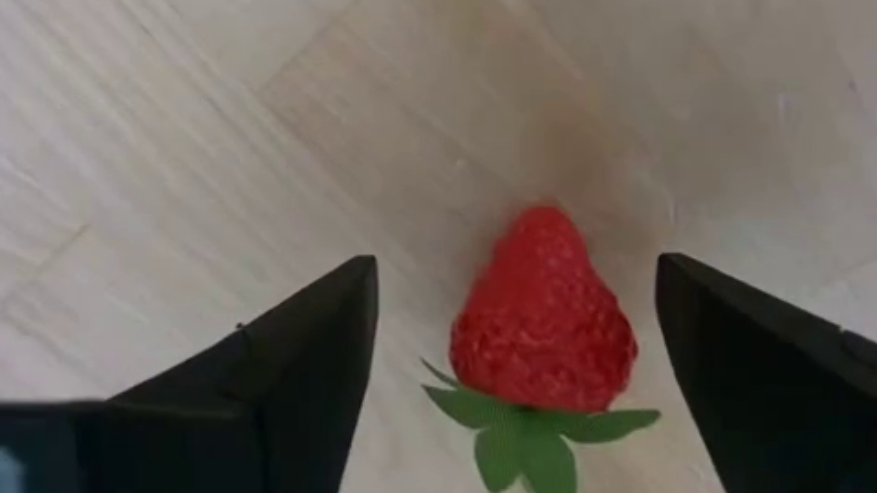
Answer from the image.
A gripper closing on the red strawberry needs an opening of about 3.0 cm.
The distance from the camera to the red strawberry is 9.6 cm.
